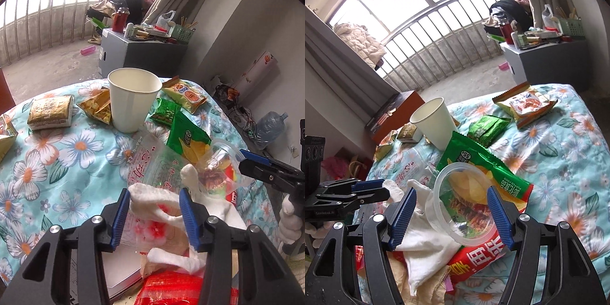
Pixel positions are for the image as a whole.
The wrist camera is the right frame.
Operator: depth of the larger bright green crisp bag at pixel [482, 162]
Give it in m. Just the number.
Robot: 0.184
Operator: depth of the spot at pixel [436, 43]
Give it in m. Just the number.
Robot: 1.561
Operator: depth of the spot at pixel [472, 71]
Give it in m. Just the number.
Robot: 1.692
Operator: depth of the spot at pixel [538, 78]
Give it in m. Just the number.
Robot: 0.674
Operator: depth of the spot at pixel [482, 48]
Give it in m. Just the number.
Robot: 1.619
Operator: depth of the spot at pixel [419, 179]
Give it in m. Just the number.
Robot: 0.208
